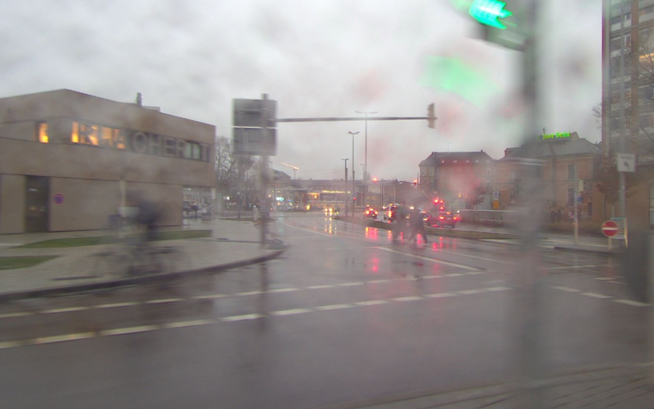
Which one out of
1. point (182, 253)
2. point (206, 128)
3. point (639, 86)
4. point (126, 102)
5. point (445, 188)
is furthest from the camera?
point (445, 188)

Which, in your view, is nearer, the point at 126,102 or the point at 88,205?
the point at 88,205

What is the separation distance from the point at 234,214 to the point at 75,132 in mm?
33295

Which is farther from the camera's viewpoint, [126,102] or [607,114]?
[126,102]

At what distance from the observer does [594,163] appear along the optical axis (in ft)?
65.7

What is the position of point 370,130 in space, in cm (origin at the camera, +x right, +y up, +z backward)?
(705, 1148, -7563)

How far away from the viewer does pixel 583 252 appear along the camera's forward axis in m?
18.6

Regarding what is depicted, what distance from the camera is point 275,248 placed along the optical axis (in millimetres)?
15611

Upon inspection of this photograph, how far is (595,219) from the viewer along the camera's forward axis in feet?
60.4

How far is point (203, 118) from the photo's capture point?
35.9 m

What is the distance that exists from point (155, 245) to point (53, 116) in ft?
70.2

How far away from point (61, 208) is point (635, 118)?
28.0 m

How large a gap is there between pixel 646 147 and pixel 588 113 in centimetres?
257

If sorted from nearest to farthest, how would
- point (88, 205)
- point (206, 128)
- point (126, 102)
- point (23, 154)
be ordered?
point (23, 154) < point (88, 205) < point (126, 102) < point (206, 128)

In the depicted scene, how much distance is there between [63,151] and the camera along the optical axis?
25.4m

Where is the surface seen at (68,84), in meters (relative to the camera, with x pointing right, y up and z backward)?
(-13.90, 6.17, -25.06)

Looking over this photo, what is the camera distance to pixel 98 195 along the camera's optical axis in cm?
2755

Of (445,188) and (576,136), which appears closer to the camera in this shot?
(576,136)

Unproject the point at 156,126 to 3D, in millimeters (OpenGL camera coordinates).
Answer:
(-11545, 5101, -31544)

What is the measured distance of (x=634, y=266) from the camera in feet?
12.2

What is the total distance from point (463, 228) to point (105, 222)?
22644 mm

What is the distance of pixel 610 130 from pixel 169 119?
26.5m

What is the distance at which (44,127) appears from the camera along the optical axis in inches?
1022
